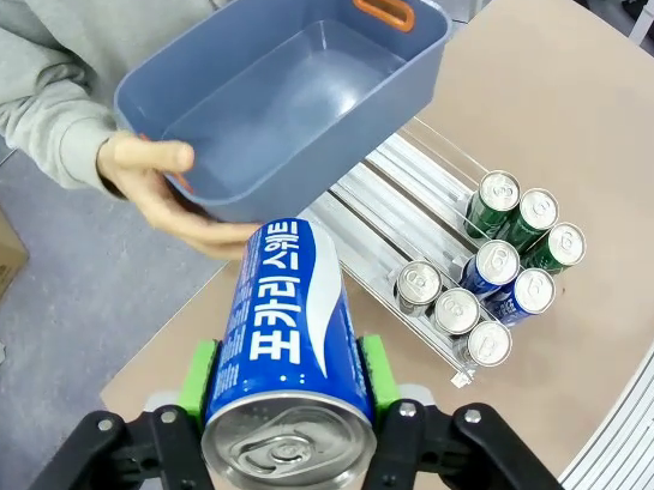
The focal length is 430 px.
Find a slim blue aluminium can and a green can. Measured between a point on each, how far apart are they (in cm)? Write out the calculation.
Slim blue aluminium can: at (291, 410), depth ≈ 10.1 cm
Green can: at (490, 206), depth ≈ 46.9 cm
Offset across the image ≈ 24.3 cm
Depth offset = 46.9 - 10.1 = 36.8 cm
Straight-line distance = √(offset across the image² + depth offset²) = √(24.3² + 36.8²) = 44.1 cm
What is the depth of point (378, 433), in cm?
10.6
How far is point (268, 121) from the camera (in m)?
0.448
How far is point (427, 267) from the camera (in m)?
0.479
